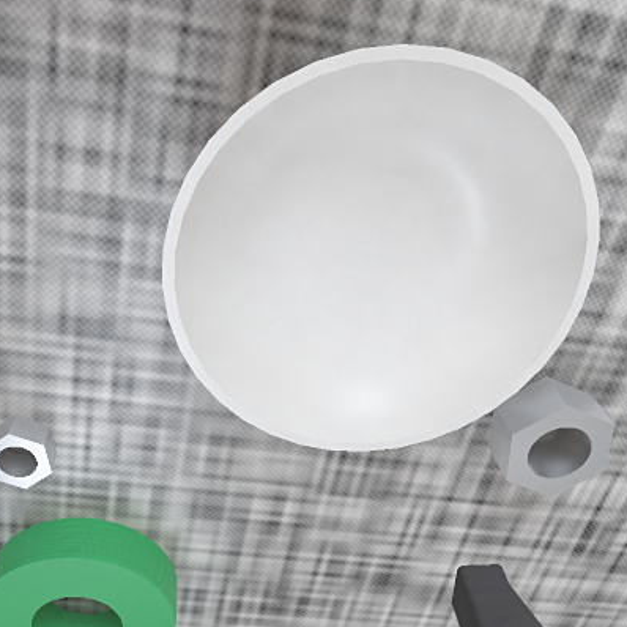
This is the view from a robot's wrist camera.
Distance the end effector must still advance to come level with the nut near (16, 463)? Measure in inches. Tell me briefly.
4.4 inches along the approach axis.
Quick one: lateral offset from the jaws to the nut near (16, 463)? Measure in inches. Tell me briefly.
Close to 2.5 inches to the left.
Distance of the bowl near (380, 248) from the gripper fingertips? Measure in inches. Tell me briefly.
I estimate 4.9 inches.
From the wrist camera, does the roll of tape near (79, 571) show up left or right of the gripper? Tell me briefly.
Confirmed: left.
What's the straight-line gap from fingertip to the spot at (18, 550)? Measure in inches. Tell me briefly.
6.2 inches.
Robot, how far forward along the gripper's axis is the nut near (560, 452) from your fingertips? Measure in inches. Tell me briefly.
Something like 4.5 inches.
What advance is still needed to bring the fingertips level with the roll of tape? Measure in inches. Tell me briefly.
The roll of tape: 3.9 inches.
